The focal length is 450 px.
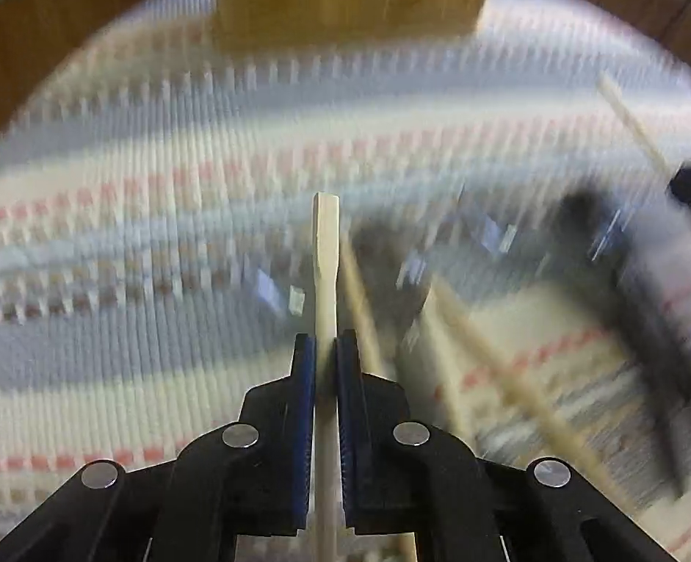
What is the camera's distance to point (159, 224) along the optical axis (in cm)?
19.1

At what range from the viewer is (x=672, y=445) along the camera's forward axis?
0.569 feet

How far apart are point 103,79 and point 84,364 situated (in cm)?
17.5

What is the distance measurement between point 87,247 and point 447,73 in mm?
232

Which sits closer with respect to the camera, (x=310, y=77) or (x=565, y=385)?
(x=565, y=385)

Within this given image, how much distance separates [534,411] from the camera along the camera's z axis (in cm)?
17.5

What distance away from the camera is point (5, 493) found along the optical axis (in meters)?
0.129

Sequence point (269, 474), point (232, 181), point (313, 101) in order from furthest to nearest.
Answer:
1. point (313, 101)
2. point (232, 181)
3. point (269, 474)

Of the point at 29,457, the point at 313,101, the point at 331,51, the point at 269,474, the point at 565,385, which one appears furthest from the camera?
the point at 331,51

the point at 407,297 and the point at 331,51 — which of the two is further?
the point at 331,51

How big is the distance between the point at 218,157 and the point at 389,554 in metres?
0.192

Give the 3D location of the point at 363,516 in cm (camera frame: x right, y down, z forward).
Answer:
(0.3, 3.8, 6.5)

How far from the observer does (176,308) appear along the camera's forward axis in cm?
17.6

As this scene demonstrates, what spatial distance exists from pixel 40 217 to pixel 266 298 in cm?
12.3

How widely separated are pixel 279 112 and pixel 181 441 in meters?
0.171

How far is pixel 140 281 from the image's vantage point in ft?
0.587

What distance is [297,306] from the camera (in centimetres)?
18.3

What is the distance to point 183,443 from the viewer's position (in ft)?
0.503

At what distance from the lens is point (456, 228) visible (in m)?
0.210

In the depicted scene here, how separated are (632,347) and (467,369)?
0.096 meters

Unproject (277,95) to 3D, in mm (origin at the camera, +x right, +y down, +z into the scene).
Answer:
(-38, -103, 233)

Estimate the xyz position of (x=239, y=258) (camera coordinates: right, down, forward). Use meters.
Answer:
(-0.045, -0.009, 0.189)

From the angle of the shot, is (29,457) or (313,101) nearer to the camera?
(29,457)
